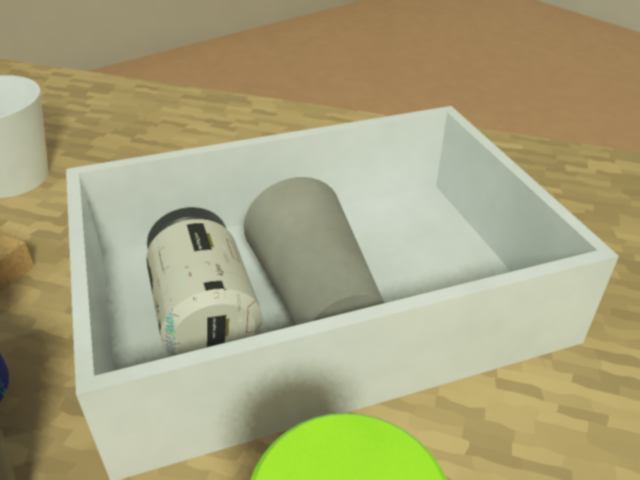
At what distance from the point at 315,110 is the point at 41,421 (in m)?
0.419

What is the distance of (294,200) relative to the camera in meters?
0.399

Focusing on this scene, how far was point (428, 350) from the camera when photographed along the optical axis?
0.347 m

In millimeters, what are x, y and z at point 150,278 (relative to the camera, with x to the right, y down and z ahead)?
(-107, 24, 386)

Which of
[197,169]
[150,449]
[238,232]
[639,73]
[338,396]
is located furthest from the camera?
[639,73]

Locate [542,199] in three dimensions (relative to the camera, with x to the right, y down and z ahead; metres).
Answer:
(0.145, -0.026, 0.397)

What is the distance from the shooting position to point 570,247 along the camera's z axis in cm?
38.0

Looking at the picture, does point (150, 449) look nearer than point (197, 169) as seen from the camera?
Yes

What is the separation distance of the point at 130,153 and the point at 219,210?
16.0cm

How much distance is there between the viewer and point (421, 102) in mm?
2666

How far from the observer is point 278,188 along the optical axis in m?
0.409

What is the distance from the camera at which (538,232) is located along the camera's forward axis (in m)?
0.409

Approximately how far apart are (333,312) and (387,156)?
0.640 feet

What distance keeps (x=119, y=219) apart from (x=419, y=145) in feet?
0.802

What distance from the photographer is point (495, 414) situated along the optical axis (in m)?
0.357

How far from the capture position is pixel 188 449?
0.329 metres

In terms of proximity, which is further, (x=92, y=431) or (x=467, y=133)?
(x=467, y=133)
